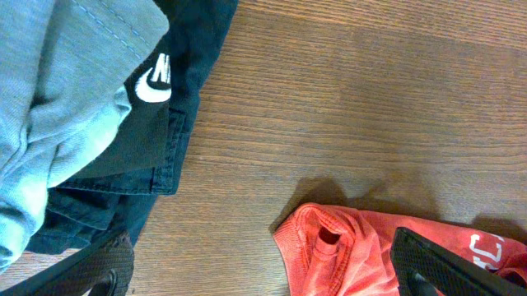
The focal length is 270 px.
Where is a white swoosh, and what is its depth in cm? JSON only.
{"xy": [151, 94], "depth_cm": 12.9}
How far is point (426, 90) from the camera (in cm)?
20.9
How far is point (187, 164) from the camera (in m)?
0.18
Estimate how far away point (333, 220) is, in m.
0.19
